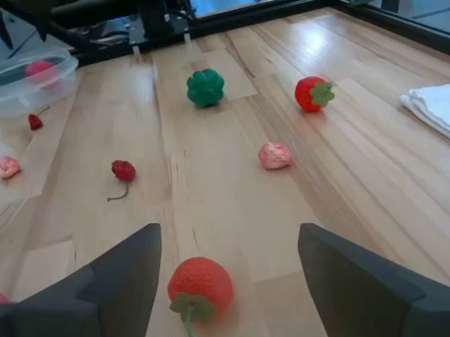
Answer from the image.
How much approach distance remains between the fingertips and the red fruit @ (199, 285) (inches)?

2.3

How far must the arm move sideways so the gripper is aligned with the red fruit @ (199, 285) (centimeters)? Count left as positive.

1.3

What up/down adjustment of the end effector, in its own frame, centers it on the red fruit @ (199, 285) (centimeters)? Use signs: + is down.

6.9

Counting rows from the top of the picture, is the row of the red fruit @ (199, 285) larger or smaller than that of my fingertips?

larger

